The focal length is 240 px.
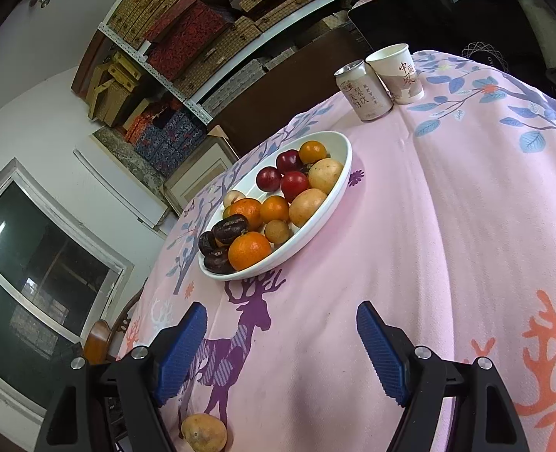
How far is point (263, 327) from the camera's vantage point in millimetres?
210

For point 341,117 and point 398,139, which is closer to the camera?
point 398,139

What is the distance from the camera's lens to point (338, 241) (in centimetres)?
21.9

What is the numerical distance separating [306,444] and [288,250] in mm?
161

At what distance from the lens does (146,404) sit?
0.145 ft

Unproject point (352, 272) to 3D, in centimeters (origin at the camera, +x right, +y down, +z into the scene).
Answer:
(6.1, 3.8, 18.5)

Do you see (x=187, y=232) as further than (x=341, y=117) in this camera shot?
Yes

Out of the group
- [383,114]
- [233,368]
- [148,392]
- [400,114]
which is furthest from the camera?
[383,114]

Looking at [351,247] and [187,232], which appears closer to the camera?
[351,247]

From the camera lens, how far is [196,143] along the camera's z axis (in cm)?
138.7

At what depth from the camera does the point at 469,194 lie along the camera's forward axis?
140mm

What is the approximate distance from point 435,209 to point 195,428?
0.879 feet

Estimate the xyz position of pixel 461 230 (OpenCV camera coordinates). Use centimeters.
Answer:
(13.1, 0.0, 13.3)

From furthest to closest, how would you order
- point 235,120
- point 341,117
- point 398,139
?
point 235,120 > point 341,117 > point 398,139

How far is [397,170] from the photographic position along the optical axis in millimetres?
220

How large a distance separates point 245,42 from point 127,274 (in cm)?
142.1

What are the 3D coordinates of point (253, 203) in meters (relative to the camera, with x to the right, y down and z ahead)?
(-0.032, -0.029, 0.311)

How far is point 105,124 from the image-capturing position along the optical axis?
1273 mm

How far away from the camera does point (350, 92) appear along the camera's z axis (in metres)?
0.305

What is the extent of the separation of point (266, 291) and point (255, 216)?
10.5 centimetres

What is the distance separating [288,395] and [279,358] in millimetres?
34

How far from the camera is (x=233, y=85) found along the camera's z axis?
3.526 feet

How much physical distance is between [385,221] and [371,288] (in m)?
0.064
